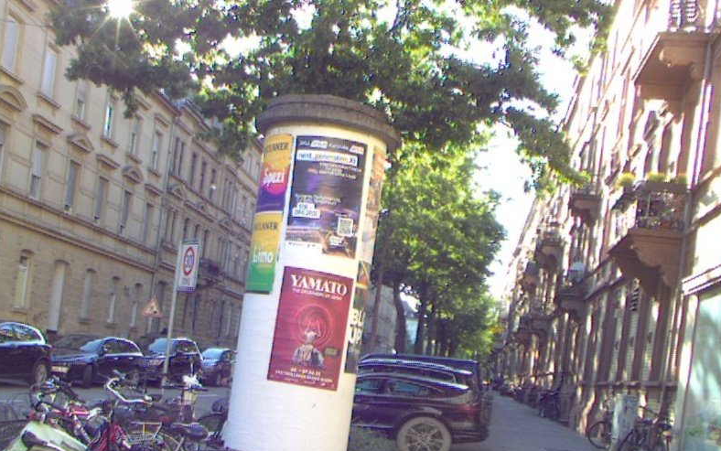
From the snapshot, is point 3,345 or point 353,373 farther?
point 3,345

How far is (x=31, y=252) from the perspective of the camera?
106 feet

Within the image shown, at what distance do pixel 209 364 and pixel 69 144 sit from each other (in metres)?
9.93

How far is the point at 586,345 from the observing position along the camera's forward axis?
1214 inches

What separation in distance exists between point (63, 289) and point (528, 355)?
123ft

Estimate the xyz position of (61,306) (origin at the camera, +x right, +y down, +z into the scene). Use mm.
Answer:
(-12072, 3116, 35517)

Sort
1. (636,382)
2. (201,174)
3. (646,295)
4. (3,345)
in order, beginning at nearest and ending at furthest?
1. (3,345)
2. (646,295)
3. (636,382)
4. (201,174)

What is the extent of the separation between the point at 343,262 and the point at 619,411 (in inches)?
499

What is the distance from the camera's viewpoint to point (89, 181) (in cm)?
3692

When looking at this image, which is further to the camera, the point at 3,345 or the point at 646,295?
the point at 646,295

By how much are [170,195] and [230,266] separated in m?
13.7

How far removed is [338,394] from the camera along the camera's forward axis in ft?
32.1

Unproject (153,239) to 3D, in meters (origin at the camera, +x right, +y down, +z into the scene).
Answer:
(-10.39, 0.67, 44.76)

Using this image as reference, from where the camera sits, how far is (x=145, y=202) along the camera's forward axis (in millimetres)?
43261

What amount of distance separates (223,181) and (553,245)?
2029cm

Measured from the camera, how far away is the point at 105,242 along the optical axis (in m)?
38.9

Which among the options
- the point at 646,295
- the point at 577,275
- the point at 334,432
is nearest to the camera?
the point at 334,432

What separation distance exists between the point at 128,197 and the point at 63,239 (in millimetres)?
7342

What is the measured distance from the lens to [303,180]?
9905mm

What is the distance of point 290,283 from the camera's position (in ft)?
31.9

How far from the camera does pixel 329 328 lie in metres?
9.76

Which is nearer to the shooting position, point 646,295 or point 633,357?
point 646,295

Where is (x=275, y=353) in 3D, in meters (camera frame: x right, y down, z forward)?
(-0.92, 1.33, 9.62)
